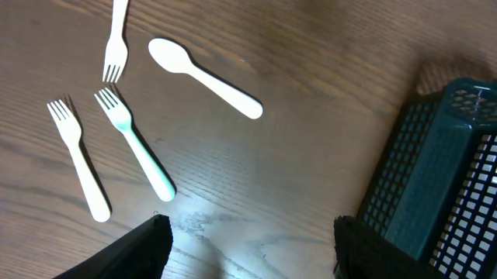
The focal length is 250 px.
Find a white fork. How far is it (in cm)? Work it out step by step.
Position in the image: (78, 162)
Edges: (57, 101), (106, 220)
Span in pixels = sqrt((106 - 57)^2 + (220 - 101)^2) = 129 px
Physical span: about 16.5 cm
Depth = focal length * physical span / span in pixels = 250 * 16.5 / 129 = 32.0 cm
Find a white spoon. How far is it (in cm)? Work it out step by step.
Position in the image: (206, 77)
Edges: (150, 41), (258, 118)
Span in pixels = sqrt((258 - 150)^2 + (118 - 41)^2) = 133 px
Physical span: about 16.5 cm
Depth = focal length * physical span / span in pixels = 250 * 16.5 / 133 = 31.0 cm
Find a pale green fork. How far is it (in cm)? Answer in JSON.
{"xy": [137, 151], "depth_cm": 32.0}
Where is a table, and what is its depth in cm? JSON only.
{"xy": [326, 108], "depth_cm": 32.7}
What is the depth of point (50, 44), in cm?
31.2
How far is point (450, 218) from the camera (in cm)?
32.2
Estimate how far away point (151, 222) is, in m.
0.09
